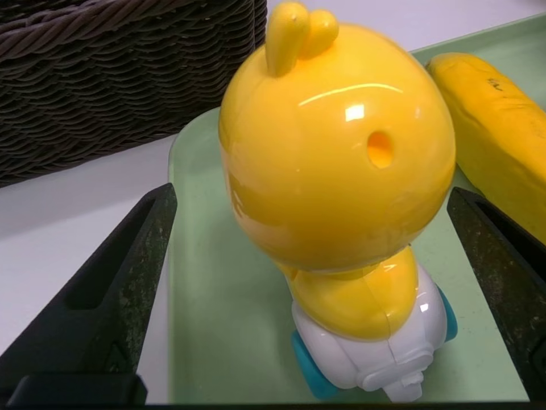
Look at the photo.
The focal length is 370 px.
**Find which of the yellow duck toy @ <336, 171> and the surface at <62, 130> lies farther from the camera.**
surface at <62, 130>

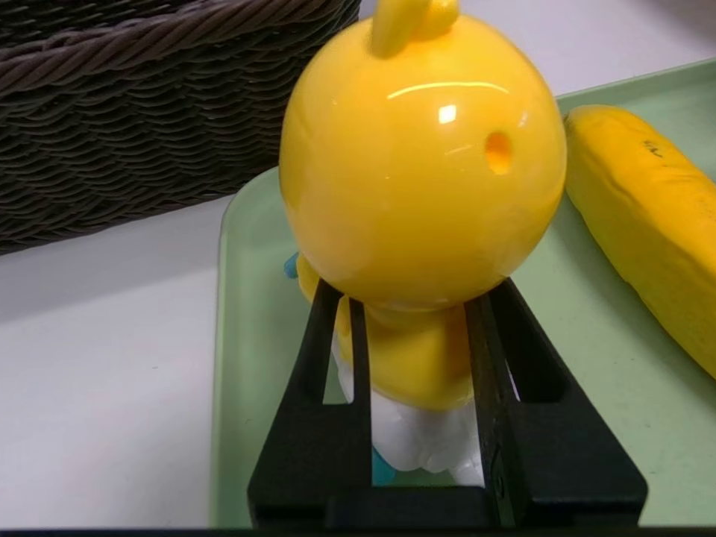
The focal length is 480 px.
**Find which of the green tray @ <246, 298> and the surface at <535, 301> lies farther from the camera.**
green tray @ <246, 298>

